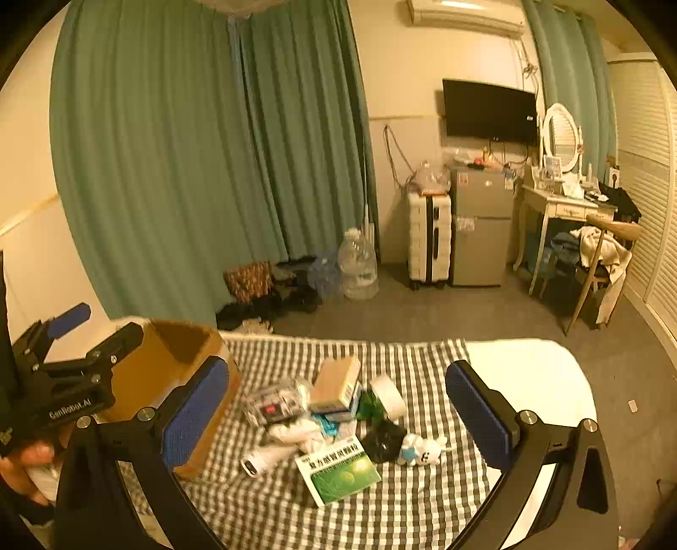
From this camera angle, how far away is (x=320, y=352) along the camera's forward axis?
1.796 ft

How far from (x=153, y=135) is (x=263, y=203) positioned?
1.161 m

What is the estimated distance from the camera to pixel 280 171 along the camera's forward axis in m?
1.926

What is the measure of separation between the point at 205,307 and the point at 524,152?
2402mm

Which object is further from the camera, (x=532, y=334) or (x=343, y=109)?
(x=343, y=109)

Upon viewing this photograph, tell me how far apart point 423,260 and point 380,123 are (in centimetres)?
100.5

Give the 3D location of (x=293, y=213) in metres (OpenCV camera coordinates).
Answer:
(-0.372, -0.596, 2.108)

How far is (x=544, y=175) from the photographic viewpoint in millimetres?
1251

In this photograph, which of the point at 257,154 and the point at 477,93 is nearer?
the point at 477,93

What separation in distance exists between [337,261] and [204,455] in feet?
4.712

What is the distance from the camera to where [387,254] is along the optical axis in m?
2.081

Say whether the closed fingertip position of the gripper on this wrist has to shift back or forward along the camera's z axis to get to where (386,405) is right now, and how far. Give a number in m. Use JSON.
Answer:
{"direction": "forward", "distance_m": 0.228}

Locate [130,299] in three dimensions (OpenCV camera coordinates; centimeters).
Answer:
(-93.8, 6.7, 90.6)

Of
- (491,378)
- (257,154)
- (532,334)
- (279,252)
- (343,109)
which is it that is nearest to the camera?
(491,378)

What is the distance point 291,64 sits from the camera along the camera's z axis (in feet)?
4.736

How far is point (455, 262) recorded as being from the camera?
5.127ft

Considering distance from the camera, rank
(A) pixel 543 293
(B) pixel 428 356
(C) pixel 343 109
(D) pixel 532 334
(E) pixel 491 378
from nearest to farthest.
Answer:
(E) pixel 491 378 < (B) pixel 428 356 < (D) pixel 532 334 < (A) pixel 543 293 < (C) pixel 343 109

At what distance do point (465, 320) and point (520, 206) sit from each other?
3.240ft

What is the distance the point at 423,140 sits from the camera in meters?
1.550

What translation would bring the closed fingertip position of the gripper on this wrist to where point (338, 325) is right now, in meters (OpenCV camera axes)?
(0.001, 0.204, 1.403)

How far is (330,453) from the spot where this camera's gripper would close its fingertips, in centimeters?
24.8

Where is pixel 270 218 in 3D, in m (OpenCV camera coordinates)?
(-0.570, -0.551, 2.087)

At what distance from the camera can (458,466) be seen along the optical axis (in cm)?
29.1

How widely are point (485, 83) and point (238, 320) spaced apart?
2.307 metres

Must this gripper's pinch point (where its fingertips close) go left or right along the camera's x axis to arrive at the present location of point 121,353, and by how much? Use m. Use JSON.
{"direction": "left", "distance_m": 0.151}

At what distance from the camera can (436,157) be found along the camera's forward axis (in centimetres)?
158.6

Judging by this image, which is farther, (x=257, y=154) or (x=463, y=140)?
(x=257, y=154)
